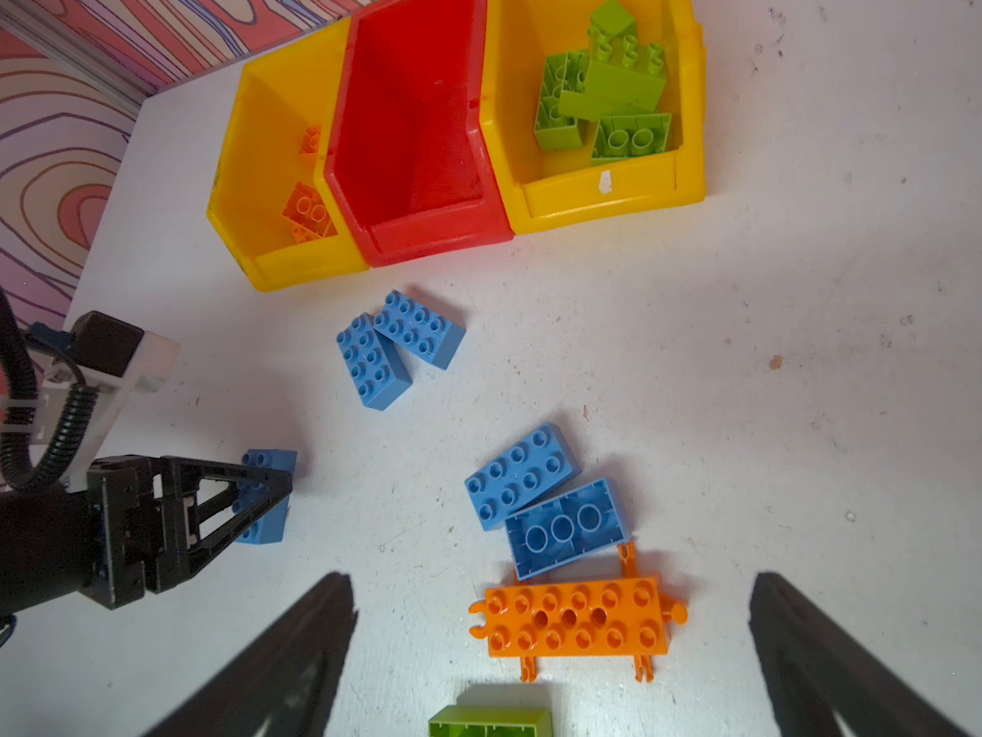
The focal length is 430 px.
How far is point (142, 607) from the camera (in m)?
0.35
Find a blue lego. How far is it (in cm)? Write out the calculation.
Position in the image: (411, 325)
Edge pixels: (406, 350), (429, 309)
Size in the image = sqrt((429 - 406)**2 + (350 - 309)**2) = 47 px
Physical size ~ 3.2 cm
Depth = focal length * physical size / size in the image = 430 * 3.2 / 47 = 29.3 cm
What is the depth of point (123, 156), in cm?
59.1
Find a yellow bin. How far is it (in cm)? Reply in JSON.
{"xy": [542, 3], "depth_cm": 31.6}
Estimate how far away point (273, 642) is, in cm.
7.2
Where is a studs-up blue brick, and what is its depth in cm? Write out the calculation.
Position in the image: (538, 463)
Edge pixels: (474, 506), (567, 444)
Size in the image = sqrt((567 - 474)**2 + (506 - 444)**2) = 112 px
Physical size ~ 6.7 cm
Depth = focal length * physical size / size in the image = 430 * 6.7 / 112 = 25.7 cm
